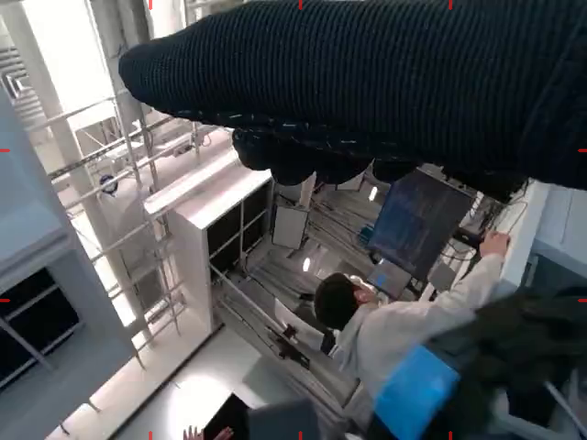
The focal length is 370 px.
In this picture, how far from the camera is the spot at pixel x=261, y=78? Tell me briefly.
7 cm from the camera.

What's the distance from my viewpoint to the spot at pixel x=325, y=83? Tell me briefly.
Depth: 6 cm.

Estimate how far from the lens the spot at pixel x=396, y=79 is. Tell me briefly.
The depth is 6 cm.

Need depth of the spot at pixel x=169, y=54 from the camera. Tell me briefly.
Around 8 cm.

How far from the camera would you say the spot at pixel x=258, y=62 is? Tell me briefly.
The depth is 7 cm.

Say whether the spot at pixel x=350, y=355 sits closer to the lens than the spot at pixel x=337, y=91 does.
No.

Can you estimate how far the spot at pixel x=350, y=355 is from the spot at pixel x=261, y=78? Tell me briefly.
Somewhere around 121 cm.

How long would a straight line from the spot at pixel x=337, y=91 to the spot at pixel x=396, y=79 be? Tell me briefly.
They're about 1 cm apart.

